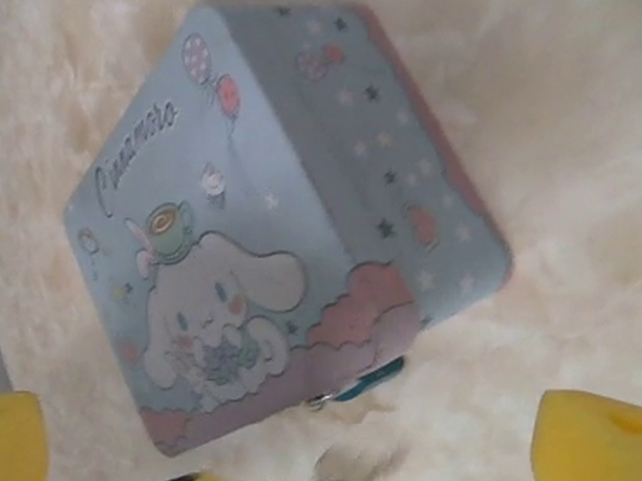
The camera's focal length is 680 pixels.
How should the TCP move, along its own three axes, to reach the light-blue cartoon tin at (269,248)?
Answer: Left by 0.2 in, down by 1.8 in, forward by 4.7 in.
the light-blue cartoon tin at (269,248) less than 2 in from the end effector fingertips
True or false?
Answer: False.
